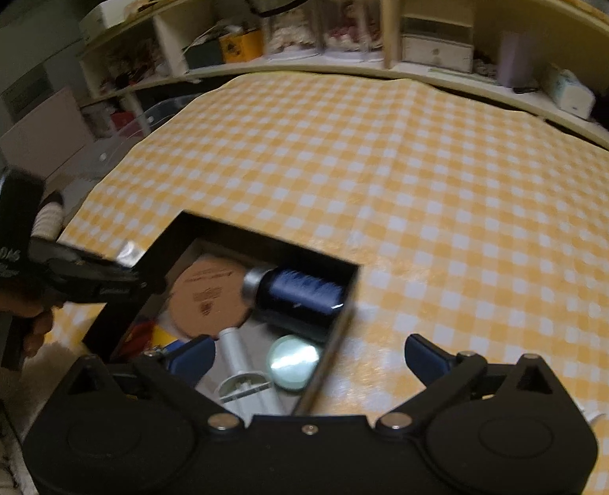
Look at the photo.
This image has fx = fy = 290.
Measured from the camera, the farther of the spot at pixel (x=313, y=70) and the spot at pixel (x=432, y=136) is the spot at pixel (x=313, y=70).
Measured from the camera, the farther of the spot at pixel (x=78, y=272) and the spot at pixel (x=156, y=189) is the spot at pixel (x=156, y=189).
Seen from the camera, the spot at pixel (x=347, y=122) lies at a depth of 46.6 cm.
In camera coordinates, the spot at pixel (x=156, y=168) has a depth of 46.5 cm.
distance from the spot at pixel (x=313, y=70) to the spot at pixel (x=164, y=185) is roughly 45.9 cm
The distance from the spot at pixel (x=156, y=189) to the spot at pixel (x=156, y=168) is 6.3 cm.
